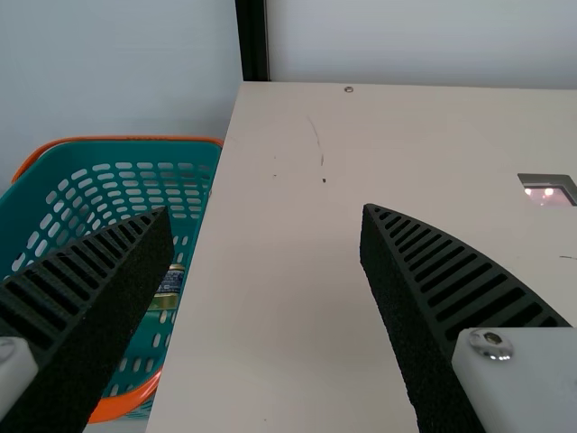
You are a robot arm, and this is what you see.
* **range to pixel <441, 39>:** 54.5 centimeters
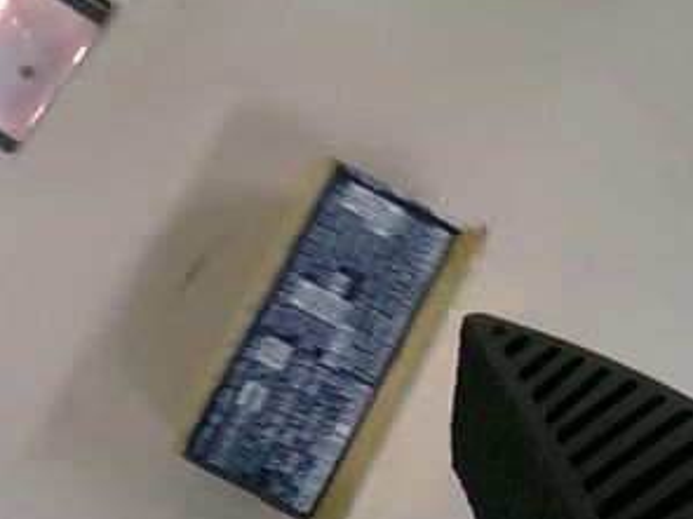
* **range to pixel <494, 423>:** 11.9 centimeters
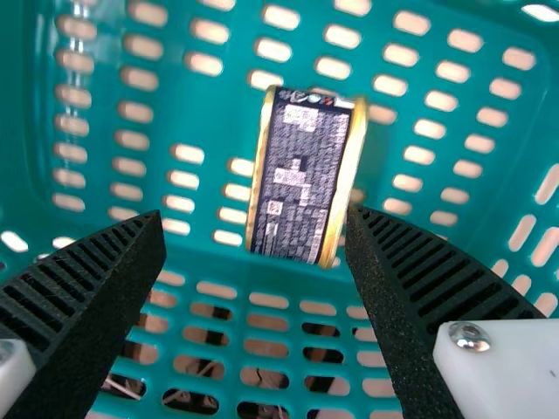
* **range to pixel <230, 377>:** 17.0 centimeters
